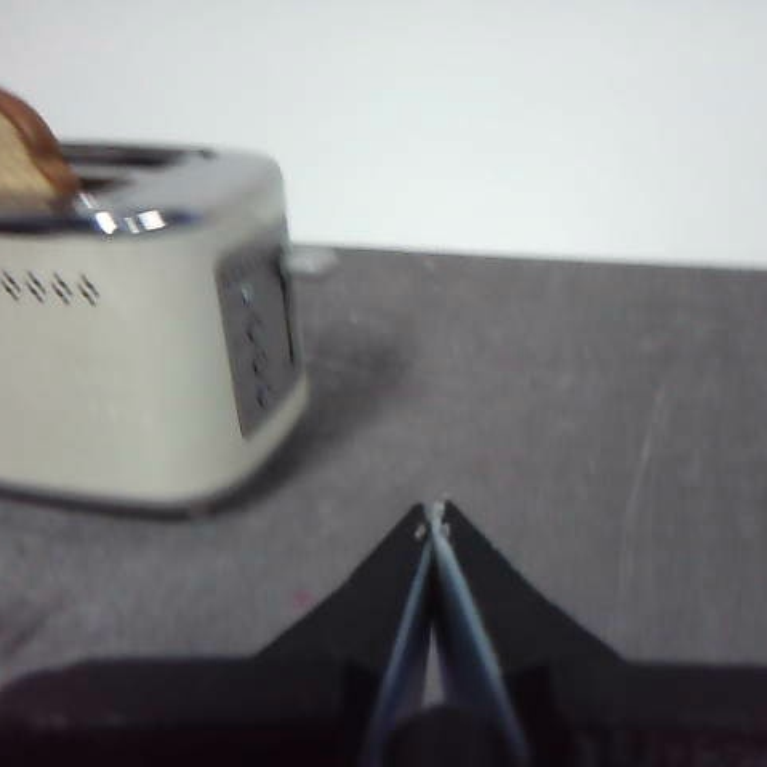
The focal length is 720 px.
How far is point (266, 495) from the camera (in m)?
0.427
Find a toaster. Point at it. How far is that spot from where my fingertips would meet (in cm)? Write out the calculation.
Where the fingertips would meet: pixel (439, 555), depth ≈ 12.3 cm
Toaster: pixel (85, 330), depth ≈ 34.0 cm
Ahead = object depth - fingertip depth = 34.0 - 12.3 = 21.7 cm
Right of the fingertips ≈ -16.4 cm
Down from the fingertips ≈ -5.4 cm
Total distance = √(ahead² + right² + down²) = √(21.7² + (-16.4)² + (-5.4)²) = 27.7 cm
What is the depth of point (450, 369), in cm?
56.4
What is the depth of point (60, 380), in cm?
35.8
